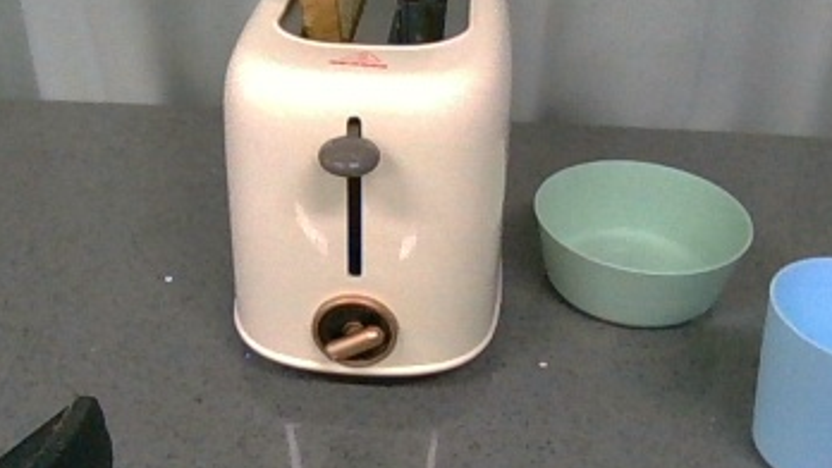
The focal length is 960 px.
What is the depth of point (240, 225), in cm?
43.9
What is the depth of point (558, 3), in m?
0.699
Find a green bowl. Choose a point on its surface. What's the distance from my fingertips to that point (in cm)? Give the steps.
Where the fingertips would meet: at (479, 438), depth ≈ 10.2 cm
Green bowl: at (644, 242), depth ≈ 58.0 cm
Ahead = object depth - fingertip depth = 58.0 - 10.2 = 47.8 cm
Right of the fingertips ≈ 14.2 cm
Down from the fingertips ≈ -1.9 cm
Straight-line distance = √(ahead² + right² + down²) = √(47.8² + 14.2² + (-1.9)²) = 49.9 cm
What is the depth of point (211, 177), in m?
0.660
